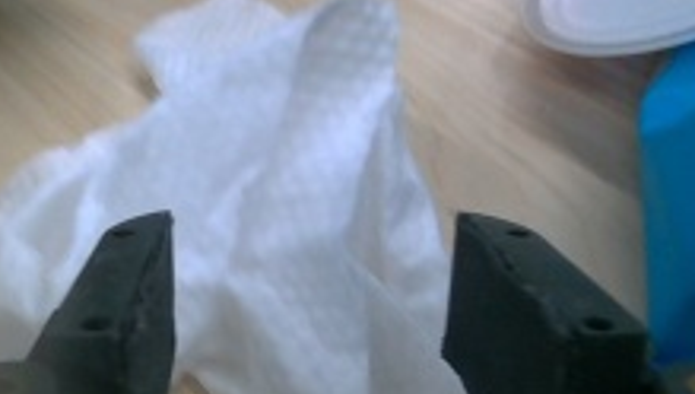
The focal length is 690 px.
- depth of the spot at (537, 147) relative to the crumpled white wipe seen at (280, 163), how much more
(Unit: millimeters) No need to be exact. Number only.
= 23
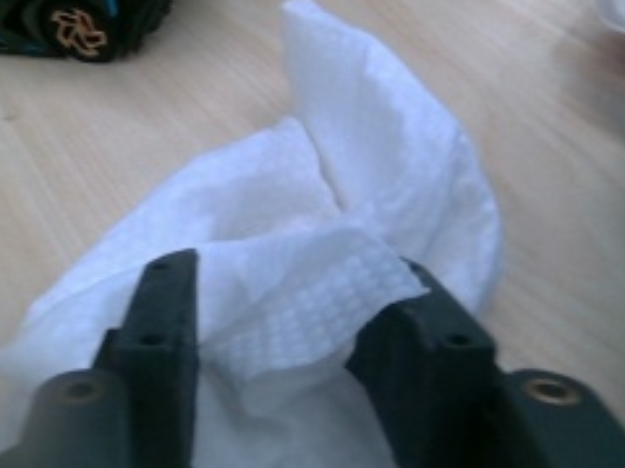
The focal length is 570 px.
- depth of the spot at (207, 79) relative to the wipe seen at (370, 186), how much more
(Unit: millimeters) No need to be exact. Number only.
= 51
